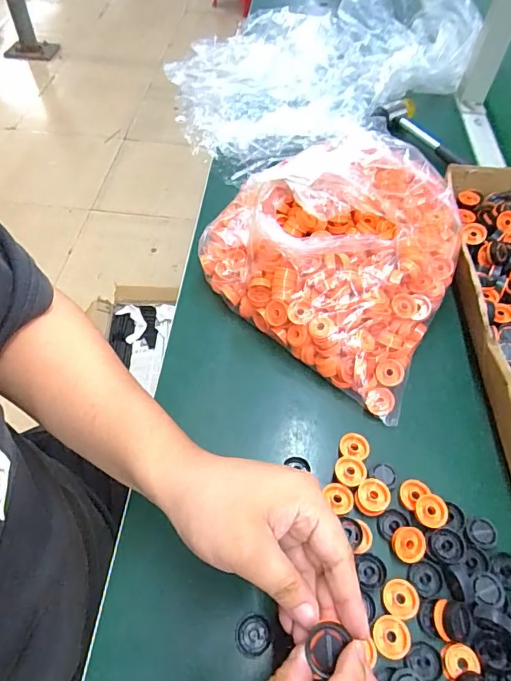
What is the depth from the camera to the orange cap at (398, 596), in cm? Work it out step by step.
Opposite edges: (401, 578), (401, 619)
True size across the line of sight ≈ 3.0 cm
Size in pixels = 619 - 578 = 41 px
Focal length ≈ 450 px
Distance from the camera = focal length × true size / size in pixels = 450 × 3.0 / 41 = 32.9 cm
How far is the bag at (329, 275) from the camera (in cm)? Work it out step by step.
Opposite edges: (201, 233), (403, 383)
True size across the line of sight ≈ 26.8 cm
Size in pixels = √((403 - 201)² + (383 - 233)²) = 252 px
Distance from the camera = focal length × true size / size in pixels = 450 × 26.8 / 252 = 47.9 cm
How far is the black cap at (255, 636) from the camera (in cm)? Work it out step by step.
Opposite edges: (253, 614), (253, 658)
True size across the line of sight ≈ 3.1 cm
Size in pixels = 658 - 614 = 44 px
Distance from the camera = focal length × true size / size in pixels = 450 × 3.1 / 44 = 31.7 cm
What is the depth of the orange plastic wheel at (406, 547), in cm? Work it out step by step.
Opposite edges: (409, 526), (409, 564)
True size across the line of sight ≈ 3.0 cm
Size in pixels = 564 - 526 = 38 px
Distance from the camera = focal length × true size / size in pixels = 450 × 3.0 / 38 = 35.5 cm
